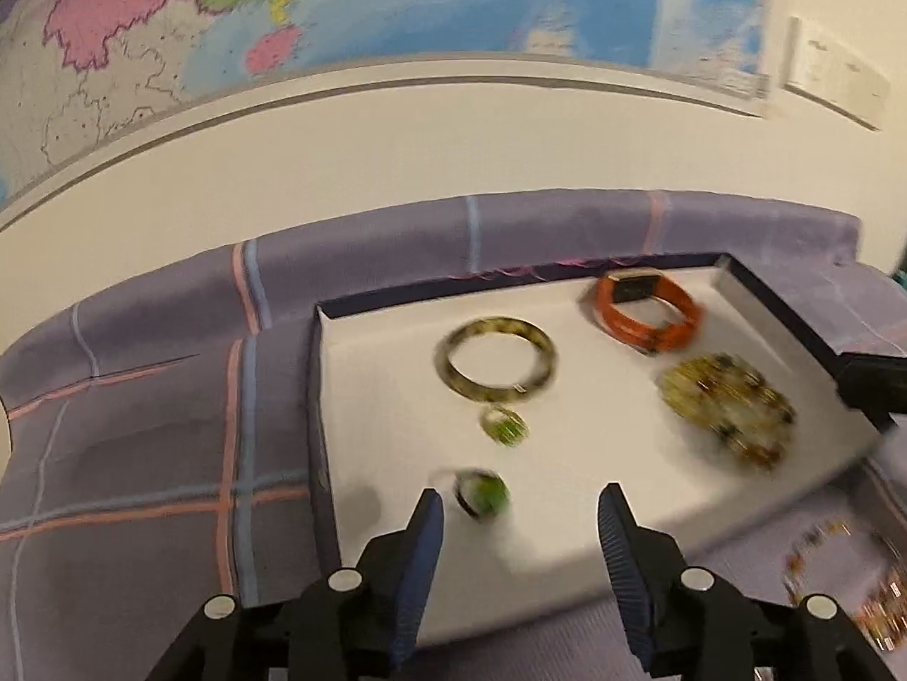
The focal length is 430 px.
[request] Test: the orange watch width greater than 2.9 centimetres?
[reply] Yes
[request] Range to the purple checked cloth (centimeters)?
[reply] 15.8
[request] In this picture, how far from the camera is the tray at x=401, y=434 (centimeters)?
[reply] 20.1
